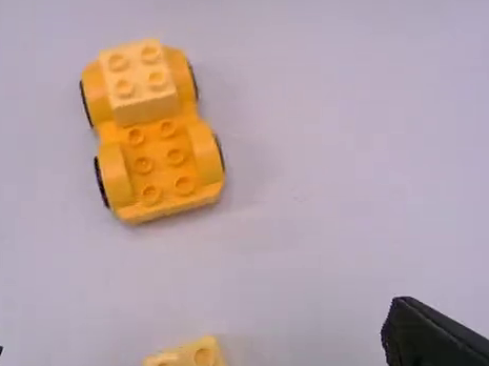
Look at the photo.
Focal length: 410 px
How long is the yellow car seen at 158,162 at its longest point?
Around 89 millimeters, longest side.

Give me the width of the yellow car seen at 158,162, please.
Around 51 millimeters, I'd say.

